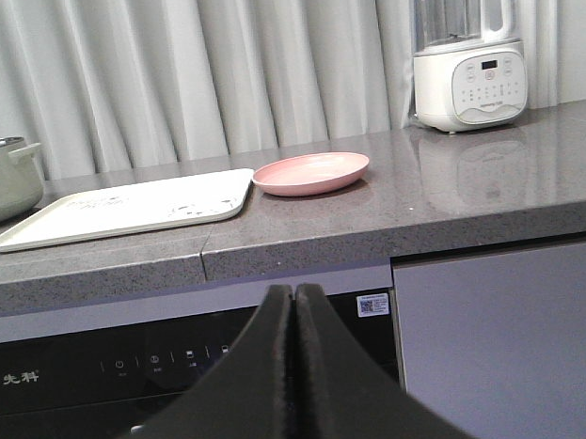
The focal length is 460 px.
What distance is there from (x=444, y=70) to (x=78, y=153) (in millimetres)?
901

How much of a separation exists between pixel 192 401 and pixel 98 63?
47.86 inches

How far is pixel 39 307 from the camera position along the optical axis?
603 millimetres

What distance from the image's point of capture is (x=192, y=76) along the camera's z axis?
1116 millimetres

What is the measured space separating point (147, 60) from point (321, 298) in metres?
1.137

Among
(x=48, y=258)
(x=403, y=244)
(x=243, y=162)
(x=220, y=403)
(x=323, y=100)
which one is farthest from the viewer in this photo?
(x=323, y=100)

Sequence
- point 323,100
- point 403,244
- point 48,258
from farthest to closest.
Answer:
point 323,100 → point 48,258 → point 403,244

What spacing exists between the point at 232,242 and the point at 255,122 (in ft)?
2.092

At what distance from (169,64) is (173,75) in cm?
2.7

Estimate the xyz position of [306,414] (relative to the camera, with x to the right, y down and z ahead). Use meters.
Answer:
(0.002, 0.036, 0.088)

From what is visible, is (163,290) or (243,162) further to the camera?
(243,162)

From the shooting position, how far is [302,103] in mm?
1148

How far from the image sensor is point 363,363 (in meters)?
0.082

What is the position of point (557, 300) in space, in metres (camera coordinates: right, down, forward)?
(0.334, 0.102, 0.598)

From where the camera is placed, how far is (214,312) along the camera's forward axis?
61.3 cm

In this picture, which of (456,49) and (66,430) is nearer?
(66,430)

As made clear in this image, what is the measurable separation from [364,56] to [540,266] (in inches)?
27.50

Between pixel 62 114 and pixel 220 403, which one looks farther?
pixel 62 114

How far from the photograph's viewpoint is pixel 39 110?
116.5cm

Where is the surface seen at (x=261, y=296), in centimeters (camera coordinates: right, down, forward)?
(-4.1, 10.0, 60.5)

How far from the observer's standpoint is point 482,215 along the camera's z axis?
1.808 ft

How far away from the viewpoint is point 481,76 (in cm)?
91.0

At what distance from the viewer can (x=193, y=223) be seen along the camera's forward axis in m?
0.674
